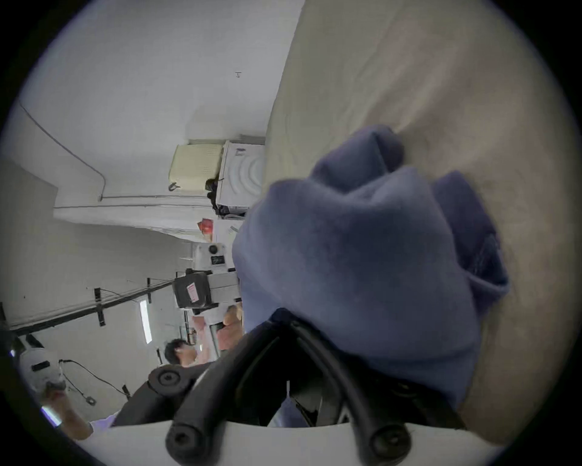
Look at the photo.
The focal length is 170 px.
Q: I'm wondering how far the spot at pixel x=156, y=284 is from the spot at pixel x=193, y=97. Give it in meters. Digits only.
A: 3.65
Q: Straight-line distance, the spot at pixel x=178, y=130 to the spot at pixel x=219, y=126? Give it in meters. Digits only.
A: 0.39
Q: Can you tell how far the spot at pixel x=193, y=97 is from the camera? Give it in meters. Digits only.
A: 0.81
Q: I want to know how far the spot at pixel x=178, y=130 is from the camera. Give it in meters. Digits only.
A: 1.12
